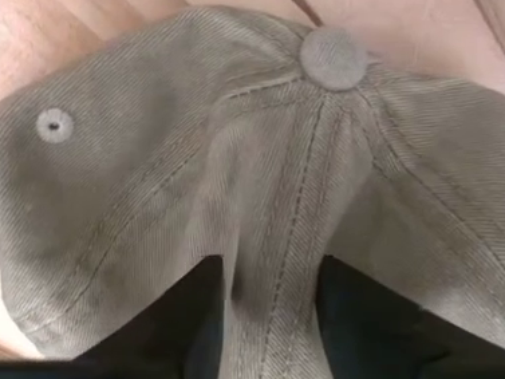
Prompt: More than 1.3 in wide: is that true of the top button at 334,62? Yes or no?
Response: no

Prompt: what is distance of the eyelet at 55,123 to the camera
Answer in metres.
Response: It's about 0.11 m away.

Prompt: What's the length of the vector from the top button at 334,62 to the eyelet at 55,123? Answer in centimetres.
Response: They're about 7 cm apart.

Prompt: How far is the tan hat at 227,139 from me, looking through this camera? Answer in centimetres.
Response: I'd estimate 11 cm.

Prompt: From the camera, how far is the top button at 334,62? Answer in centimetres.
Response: I'd estimate 10 cm.

